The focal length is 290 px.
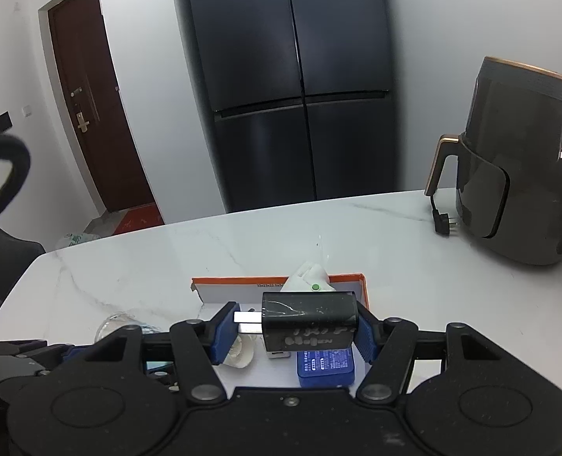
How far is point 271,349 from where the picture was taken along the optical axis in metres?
0.12

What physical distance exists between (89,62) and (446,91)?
2.41m

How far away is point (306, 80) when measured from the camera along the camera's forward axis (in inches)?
44.79

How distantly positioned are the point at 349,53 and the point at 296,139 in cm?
46.1

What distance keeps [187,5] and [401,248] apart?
4.213 feet

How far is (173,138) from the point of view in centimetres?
121.5

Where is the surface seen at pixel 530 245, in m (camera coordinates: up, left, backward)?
(-0.022, -0.365, -0.312)

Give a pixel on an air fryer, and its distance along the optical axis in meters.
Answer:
(524, 183), 0.283 meters

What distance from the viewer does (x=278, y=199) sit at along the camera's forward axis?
4.757 ft

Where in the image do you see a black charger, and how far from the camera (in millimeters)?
(309,322), 114 millimeters

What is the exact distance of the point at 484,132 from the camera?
33.0cm

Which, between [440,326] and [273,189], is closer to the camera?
[440,326]

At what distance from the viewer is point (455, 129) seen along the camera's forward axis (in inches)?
32.75

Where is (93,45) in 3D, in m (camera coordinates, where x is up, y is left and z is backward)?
(1.435, 1.473, -1.584)

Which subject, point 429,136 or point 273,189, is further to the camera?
point 273,189

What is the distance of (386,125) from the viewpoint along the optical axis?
4.069ft

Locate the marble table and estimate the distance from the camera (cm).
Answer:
(173, 261), 50.9 cm

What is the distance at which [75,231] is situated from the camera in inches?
79.06

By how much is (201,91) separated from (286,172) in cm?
55.0

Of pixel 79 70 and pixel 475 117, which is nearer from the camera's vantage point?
pixel 475 117
